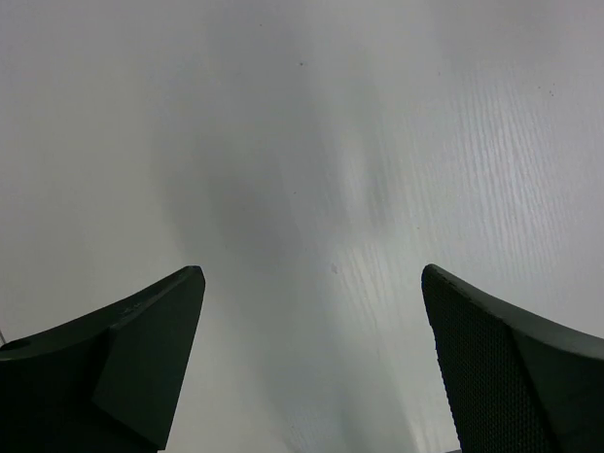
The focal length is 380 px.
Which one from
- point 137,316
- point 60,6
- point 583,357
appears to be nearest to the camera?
point 583,357

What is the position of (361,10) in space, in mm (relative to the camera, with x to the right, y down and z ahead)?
(36, -131, 228)

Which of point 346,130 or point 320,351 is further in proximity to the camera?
point 320,351

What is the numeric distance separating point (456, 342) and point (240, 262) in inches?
6.90

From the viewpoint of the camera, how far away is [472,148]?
0.241 meters

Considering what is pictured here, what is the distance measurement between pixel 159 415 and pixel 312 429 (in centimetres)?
20.9

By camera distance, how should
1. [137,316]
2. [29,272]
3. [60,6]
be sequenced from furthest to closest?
[29,272] → [60,6] → [137,316]

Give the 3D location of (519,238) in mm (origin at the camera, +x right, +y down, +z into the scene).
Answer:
(146, 8, 251)

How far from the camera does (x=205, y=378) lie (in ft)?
0.925

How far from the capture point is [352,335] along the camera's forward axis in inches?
10.64

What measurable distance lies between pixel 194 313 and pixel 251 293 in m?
0.128

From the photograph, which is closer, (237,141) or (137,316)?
(137,316)

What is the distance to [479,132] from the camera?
239mm

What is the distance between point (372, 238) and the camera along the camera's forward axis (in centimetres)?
25.6

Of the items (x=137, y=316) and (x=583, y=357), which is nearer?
(x=583, y=357)

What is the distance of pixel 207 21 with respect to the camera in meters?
0.233

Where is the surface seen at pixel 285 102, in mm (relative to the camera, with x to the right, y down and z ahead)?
(-10, -79, 241)

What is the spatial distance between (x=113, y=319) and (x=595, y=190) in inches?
11.22

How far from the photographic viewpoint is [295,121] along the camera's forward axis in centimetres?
24.3

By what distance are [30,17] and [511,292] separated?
0.361 meters

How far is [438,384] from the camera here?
0.275 metres

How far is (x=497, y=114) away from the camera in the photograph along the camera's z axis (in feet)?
0.775

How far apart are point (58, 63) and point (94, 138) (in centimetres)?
5.0
